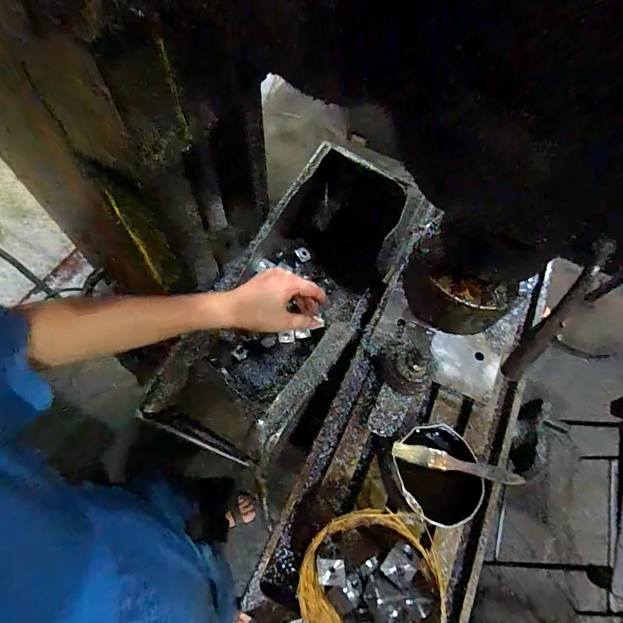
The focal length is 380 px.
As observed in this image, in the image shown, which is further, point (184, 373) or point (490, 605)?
point (490, 605)

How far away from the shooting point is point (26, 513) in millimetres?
217

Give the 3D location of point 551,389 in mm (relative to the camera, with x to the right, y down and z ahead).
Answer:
(927, 301, 1476)

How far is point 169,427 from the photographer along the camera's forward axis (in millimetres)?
526

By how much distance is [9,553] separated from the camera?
0.642 ft

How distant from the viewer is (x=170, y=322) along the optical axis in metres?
0.41

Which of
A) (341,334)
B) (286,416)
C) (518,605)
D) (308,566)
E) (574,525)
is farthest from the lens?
(574,525)

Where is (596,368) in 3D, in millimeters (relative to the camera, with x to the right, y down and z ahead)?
(1107, 220, 1488)

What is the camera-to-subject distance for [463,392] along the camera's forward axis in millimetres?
525

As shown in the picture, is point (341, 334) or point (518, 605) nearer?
point (341, 334)

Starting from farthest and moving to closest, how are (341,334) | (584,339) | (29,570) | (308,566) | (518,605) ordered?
(584,339) > (518,605) > (341,334) > (308,566) > (29,570)

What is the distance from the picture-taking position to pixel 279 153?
0.66m

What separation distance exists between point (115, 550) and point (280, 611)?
0.26m

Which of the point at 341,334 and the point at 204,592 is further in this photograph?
the point at 341,334

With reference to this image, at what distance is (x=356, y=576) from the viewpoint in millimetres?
395

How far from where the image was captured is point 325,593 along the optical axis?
40.0cm

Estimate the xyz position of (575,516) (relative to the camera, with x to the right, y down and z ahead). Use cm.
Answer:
(85.9, 66.6, 124.4)

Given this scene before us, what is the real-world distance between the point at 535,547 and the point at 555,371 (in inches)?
25.14

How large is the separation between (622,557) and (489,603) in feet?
1.84

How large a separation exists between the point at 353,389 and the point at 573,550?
1.18 m

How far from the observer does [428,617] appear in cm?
37.8

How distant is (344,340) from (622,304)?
1.61m

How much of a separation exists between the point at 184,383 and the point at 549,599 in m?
1.43
